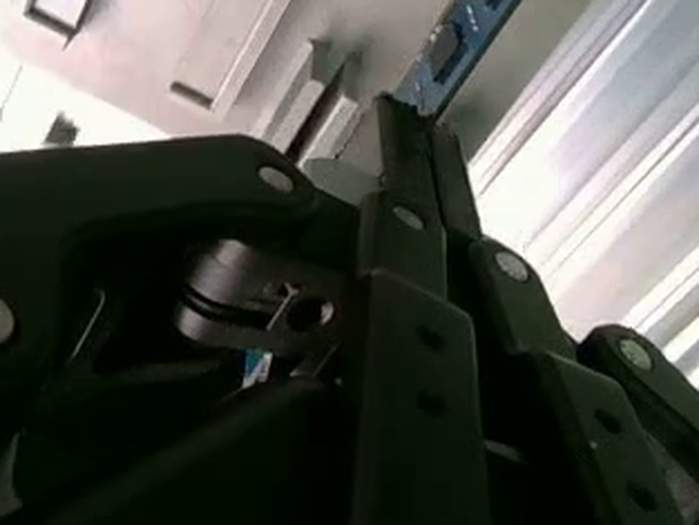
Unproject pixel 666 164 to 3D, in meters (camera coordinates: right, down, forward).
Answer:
(0.099, -0.031, 0.276)

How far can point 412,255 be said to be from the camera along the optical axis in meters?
0.12

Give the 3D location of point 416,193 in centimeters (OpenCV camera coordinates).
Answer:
(1.0, -1.1, 13.8)

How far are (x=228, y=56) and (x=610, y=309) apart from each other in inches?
6.26

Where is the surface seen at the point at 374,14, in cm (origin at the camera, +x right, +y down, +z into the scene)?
(0.7, -6.9, 24.5)

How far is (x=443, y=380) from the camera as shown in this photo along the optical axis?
0.09 m

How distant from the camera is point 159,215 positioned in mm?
99

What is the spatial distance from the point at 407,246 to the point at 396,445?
0.04 meters

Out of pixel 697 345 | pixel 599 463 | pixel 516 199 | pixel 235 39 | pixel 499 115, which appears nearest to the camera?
pixel 599 463

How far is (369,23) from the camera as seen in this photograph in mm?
247

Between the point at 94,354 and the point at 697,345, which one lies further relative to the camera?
the point at 697,345

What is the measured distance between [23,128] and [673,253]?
0.21 metres

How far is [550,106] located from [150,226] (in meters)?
0.19

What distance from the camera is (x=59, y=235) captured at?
0.291 feet

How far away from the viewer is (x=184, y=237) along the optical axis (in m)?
0.10

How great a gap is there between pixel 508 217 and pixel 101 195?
0.21 metres

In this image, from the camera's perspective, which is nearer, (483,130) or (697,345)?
(483,130)

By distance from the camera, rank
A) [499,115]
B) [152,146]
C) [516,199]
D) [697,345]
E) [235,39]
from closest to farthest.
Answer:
[152,146] < [235,39] < [499,115] < [516,199] < [697,345]

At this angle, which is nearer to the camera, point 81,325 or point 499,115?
point 81,325

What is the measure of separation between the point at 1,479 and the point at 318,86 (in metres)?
0.17

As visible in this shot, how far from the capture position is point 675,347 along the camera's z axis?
319mm

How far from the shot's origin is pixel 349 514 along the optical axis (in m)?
0.07

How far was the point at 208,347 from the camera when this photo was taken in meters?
0.11
